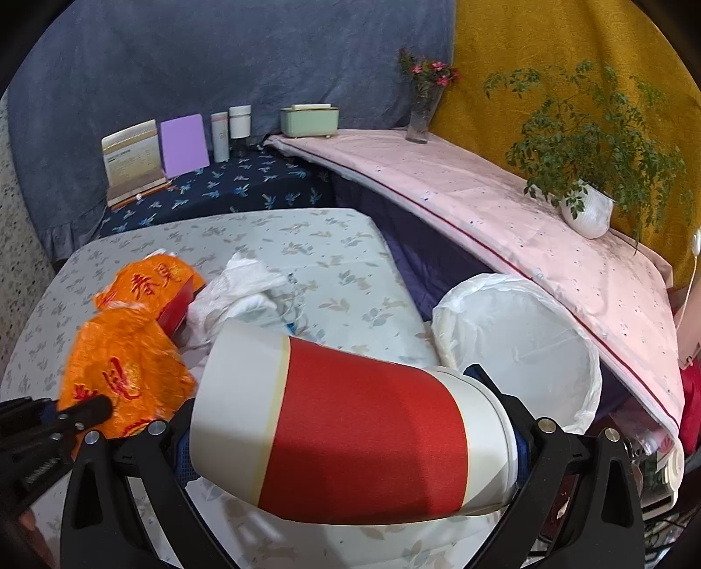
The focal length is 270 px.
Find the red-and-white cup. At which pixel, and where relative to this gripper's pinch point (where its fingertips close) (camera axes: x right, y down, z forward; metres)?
(351,438), offset (-0.001, 0.002, -0.064)

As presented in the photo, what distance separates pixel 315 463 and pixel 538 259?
45.3 centimetres

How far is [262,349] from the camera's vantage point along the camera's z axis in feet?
0.256

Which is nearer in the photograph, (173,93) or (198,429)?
(198,429)

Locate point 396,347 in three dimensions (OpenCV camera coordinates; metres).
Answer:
(0.044, 0.054, 0.268)

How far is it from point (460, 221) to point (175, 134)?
0.945 metres

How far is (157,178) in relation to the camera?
0.619 metres

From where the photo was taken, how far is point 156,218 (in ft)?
1.679

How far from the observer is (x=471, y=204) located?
0.508m

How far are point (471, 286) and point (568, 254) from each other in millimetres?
309

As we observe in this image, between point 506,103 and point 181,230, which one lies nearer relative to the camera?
point 181,230

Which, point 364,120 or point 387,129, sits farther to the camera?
point 387,129

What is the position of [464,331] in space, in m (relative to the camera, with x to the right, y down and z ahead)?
(0.166, 0.055, 0.375)

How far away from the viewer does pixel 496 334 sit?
16.16 inches

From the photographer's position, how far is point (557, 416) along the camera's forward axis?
0.273 m

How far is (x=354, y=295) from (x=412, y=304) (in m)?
0.073

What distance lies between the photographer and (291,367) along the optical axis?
0.076 metres

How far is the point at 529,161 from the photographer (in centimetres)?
52.9
